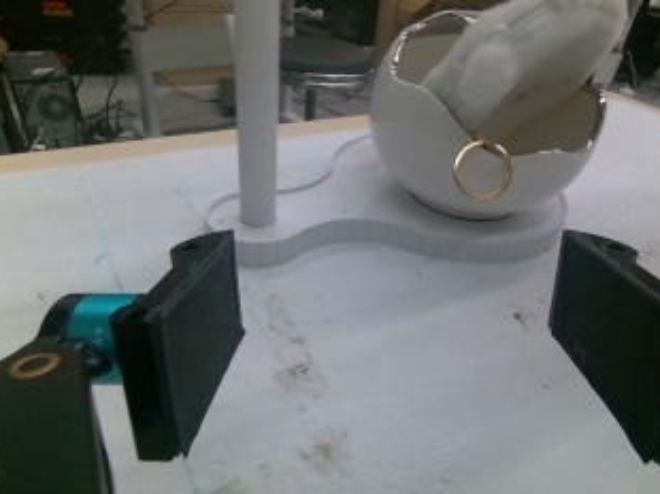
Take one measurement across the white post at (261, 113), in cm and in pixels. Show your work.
True size: about 2.0 cm
Edge pixels: (237, 113), (277, 113)
Size in pixels = 277 - 237 = 40 px
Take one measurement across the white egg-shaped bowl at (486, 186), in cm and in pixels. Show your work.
True size: about 12.3 cm
Edge pixels: (380, 68), (567, 182)
Size in pixels = sqrt((567 - 380)^2 + (182 - 68)^2) = 219 px
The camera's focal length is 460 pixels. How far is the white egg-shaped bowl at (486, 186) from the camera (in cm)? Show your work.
Depth = focal length * true size / size in pixels = 460 * 12.3 / 219 = 25.8 cm
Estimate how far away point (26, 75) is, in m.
1.30
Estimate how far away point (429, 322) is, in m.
0.23
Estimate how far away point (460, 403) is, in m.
0.19
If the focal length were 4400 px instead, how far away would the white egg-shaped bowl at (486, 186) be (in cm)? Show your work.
Depth = focal length * true size / size in pixels = 4400 * 12.3 / 219 = 247.1 cm
